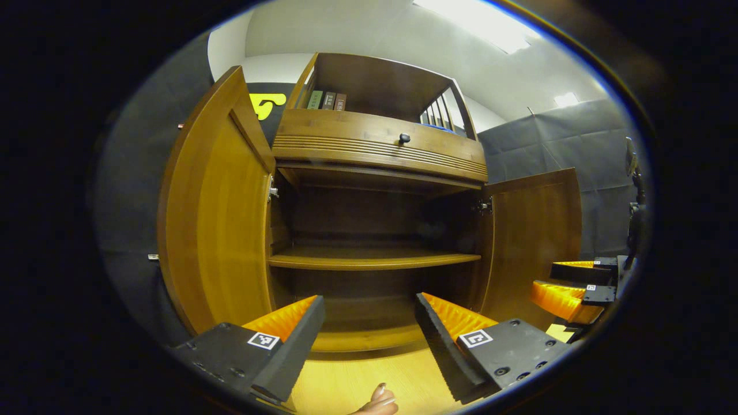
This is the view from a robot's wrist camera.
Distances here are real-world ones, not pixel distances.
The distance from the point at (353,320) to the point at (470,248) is 48.4 cm.
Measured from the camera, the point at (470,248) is 48.5 cm away.
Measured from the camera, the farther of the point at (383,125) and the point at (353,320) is the point at (353,320).
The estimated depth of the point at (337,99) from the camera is 62.7 cm.
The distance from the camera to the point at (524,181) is 31.5 cm.
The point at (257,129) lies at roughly 18.4 cm from the camera.
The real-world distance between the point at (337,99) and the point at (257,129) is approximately 59.9 cm.
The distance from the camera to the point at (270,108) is 75.1 cm.
